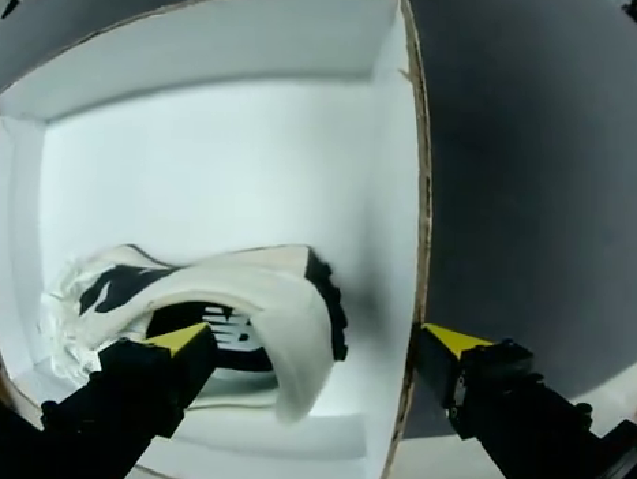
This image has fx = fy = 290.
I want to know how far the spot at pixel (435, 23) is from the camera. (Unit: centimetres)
19.5
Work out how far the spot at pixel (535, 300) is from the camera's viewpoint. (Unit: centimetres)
21.4
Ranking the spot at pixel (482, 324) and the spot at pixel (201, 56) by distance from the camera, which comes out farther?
spot at pixel (482, 324)
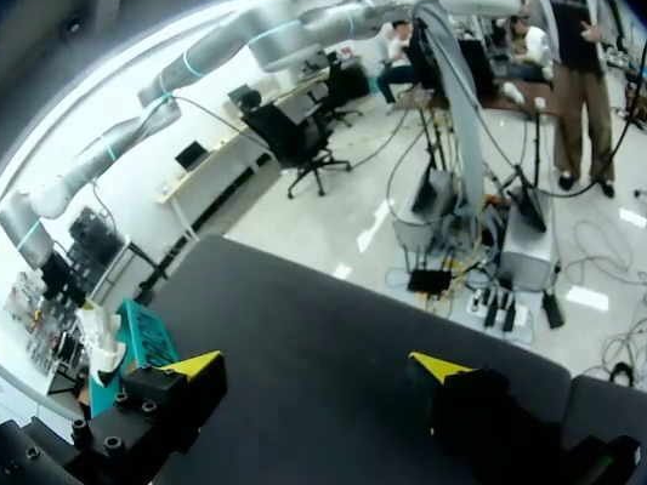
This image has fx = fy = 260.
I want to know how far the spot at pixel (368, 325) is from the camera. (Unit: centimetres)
41.6
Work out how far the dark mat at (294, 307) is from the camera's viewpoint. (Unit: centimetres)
51.7
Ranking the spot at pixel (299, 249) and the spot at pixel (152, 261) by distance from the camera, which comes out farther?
spot at pixel (152, 261)
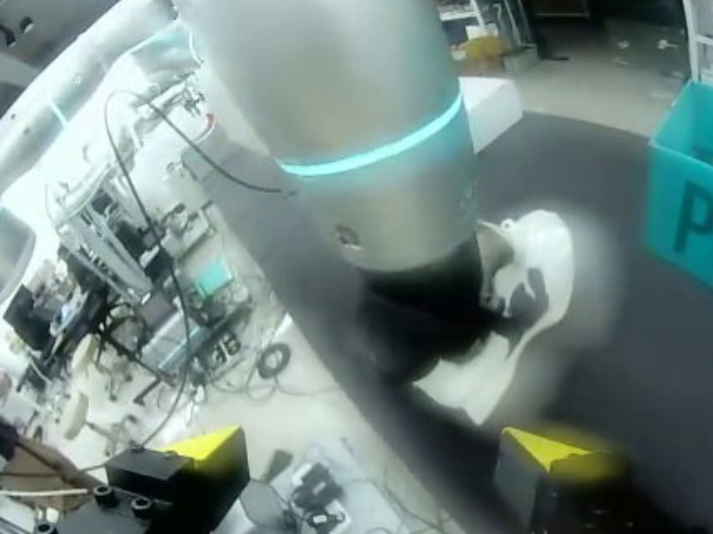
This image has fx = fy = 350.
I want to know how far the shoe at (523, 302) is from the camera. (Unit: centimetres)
32.1
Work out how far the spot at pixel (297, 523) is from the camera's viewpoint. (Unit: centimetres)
89.9
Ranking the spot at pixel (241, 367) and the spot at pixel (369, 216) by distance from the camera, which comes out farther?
spot at pixel (241, 367)
